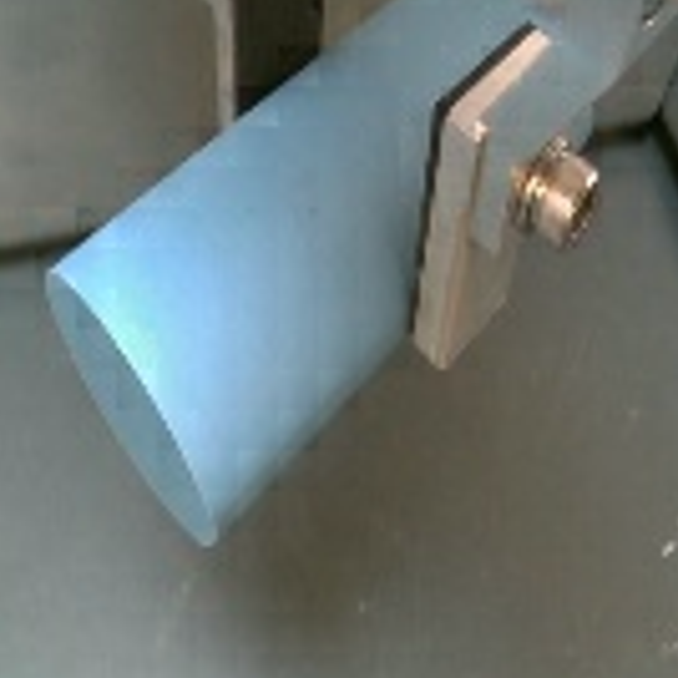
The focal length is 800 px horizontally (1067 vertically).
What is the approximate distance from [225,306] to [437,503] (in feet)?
0.347

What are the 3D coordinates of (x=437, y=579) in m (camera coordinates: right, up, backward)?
(0.025, -0.046, -0.200)

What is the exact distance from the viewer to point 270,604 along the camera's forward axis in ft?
0.639

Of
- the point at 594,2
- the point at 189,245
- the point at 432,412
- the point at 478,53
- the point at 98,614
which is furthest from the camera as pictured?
the point at 432,412

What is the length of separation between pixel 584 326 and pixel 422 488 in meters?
0.066

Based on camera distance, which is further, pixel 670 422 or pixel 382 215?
pixel 670 422

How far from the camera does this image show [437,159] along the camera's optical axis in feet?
0.379

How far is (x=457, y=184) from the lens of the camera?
113 mm

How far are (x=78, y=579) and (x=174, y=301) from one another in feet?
0.326

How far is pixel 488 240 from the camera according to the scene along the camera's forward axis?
116 mm

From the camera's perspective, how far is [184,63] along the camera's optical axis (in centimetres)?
23.4

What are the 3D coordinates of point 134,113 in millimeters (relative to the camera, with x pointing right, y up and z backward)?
(-61, 50, -234)

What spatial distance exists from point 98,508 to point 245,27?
0.108 m

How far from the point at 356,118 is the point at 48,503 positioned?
119 mm

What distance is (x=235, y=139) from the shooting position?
136 millimetres

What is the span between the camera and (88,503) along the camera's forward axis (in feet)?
0.671

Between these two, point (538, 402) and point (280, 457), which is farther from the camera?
point (538, 402)

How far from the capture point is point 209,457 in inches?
4.64

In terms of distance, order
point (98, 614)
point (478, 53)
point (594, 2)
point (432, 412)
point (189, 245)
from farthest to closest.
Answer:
point (432, 412) > point (98, 614) > point (478, 53) > point (189, 245) > point (594, 2)

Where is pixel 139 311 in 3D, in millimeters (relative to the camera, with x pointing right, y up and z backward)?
(-30, 3, -117)

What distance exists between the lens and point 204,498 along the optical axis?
118 millimetres

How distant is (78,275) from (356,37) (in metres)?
0.065

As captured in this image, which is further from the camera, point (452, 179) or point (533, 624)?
point (533, 624)
